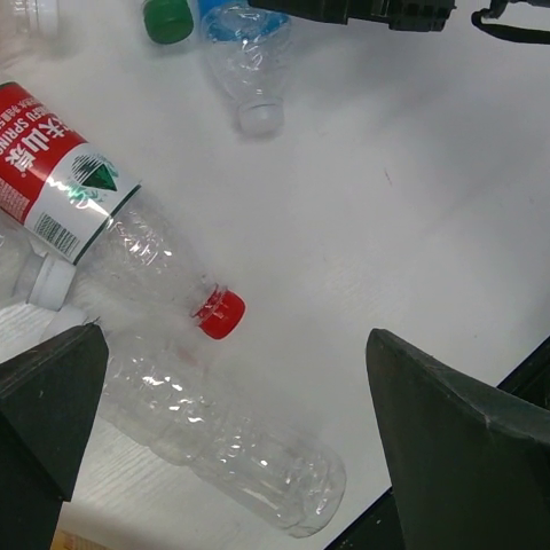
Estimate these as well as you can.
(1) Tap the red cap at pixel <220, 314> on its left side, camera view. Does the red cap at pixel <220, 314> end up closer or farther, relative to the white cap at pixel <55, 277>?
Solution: farther
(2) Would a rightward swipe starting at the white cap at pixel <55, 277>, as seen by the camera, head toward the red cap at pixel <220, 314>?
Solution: yes
